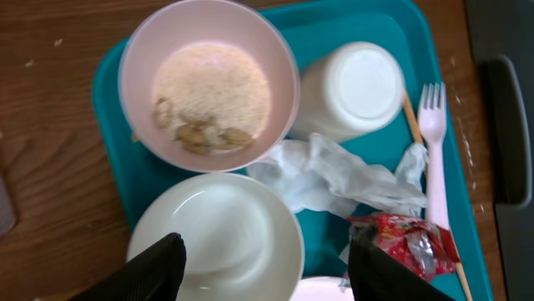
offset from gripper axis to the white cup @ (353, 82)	5 centimetres right, 4 centimetres up
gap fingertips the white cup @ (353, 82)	12 centimetres
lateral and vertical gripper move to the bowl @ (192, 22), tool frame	5 centimetres left, 7 centimetres up
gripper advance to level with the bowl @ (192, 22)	14 centimetres
